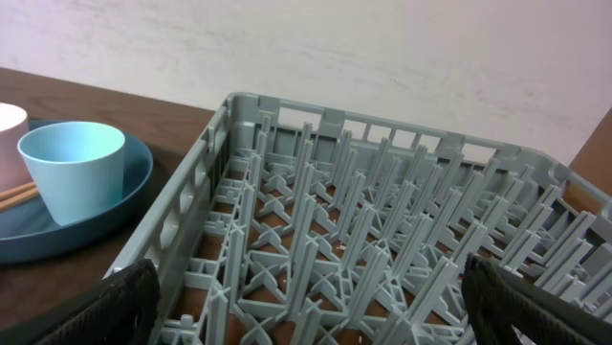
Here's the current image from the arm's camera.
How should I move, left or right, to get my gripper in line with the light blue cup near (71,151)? left
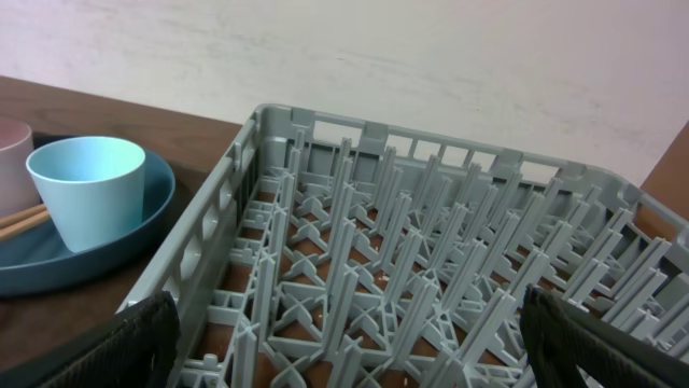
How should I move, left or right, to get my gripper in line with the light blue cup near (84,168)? left
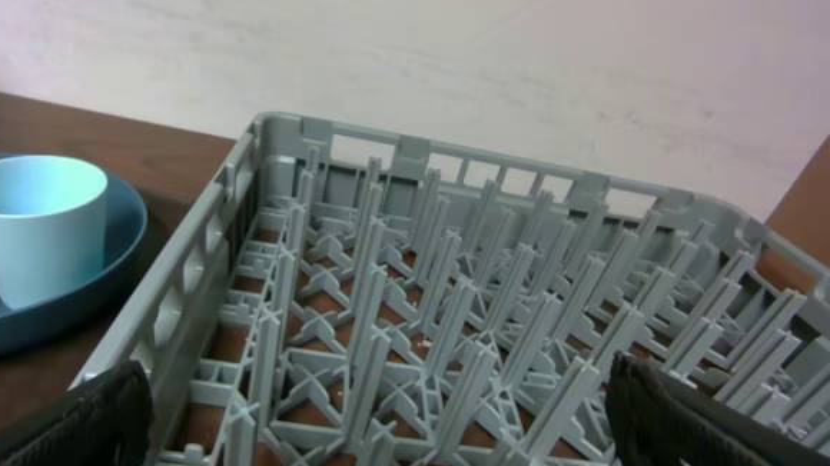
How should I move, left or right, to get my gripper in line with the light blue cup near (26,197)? left
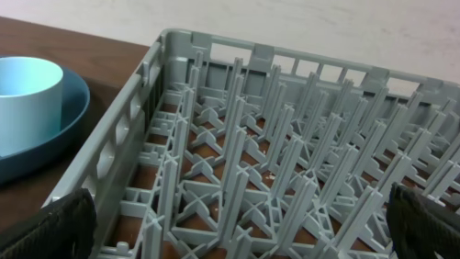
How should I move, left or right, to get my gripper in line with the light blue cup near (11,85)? left
